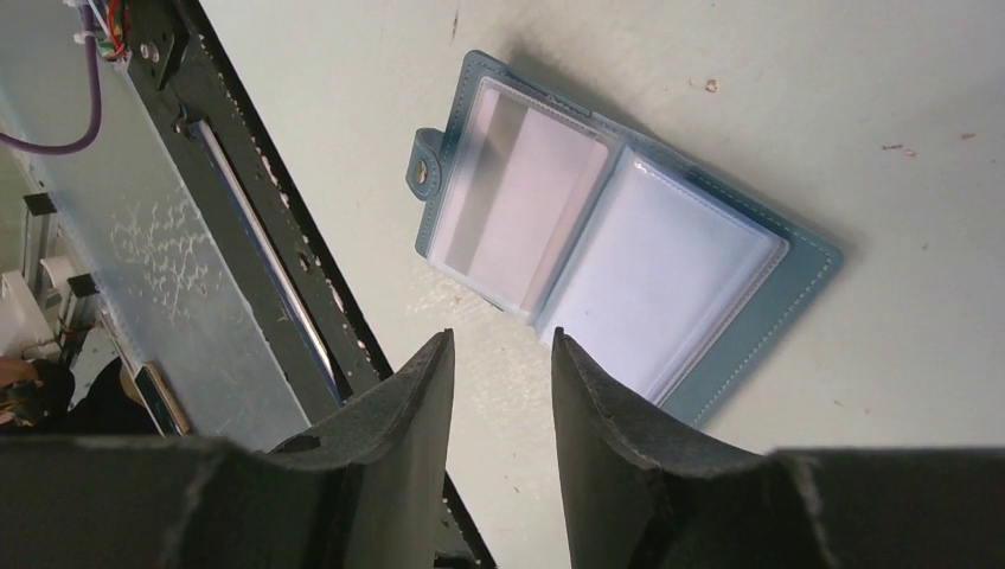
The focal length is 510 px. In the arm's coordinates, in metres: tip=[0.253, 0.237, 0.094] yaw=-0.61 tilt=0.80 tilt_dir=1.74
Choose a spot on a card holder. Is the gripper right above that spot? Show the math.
Card holder: at (616, 254)
Spot straight below the gripper: (607, 276)
Gap right in the picture ≈ 0.003 m
Gap up in the picture ≈ 0.010 m
Picture right, in the arm's axes = (cos(yaw), sin(yaw)) = (cos(-0.61), sin(-0.61)) = (0.820, -0.573)
Picture up, in the arm's axes = (-sin(yaw), cos(yaw)) = (0.573, 0.820)
Move = gap right × picture right + gap up × picture up = 0.003 × (0.820, -0.573) + 0.010 × (0.573, 0.820) = (0.008, 0.006) m
New position = tip + move = (0.253, 0.237) + (0.008, 0.006) = (0.261, 0.243) m
Length of the move = √(0.008² + 0.006²) = 0.010 m
Lined up (within 0.02 m)? 0.010 < 0.02, so yes
